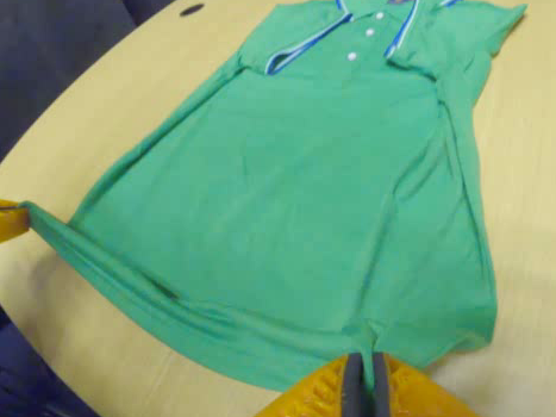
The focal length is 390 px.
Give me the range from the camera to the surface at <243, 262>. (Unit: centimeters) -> 26.6
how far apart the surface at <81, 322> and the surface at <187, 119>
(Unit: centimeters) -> 25.6
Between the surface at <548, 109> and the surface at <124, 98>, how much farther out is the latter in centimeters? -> 25.8
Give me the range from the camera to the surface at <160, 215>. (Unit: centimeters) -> 32.4
